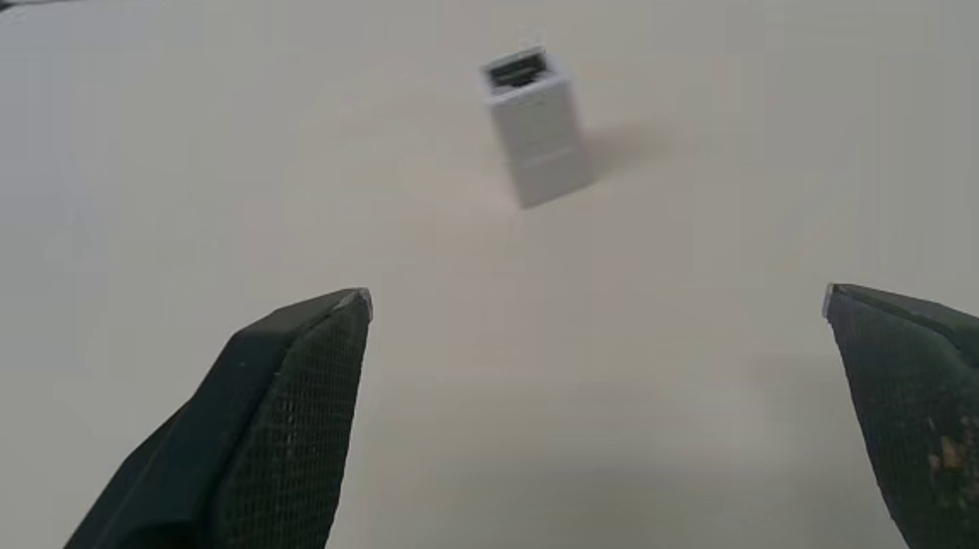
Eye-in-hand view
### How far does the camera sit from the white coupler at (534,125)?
5.9 in.

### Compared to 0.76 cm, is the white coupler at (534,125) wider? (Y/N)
Y.

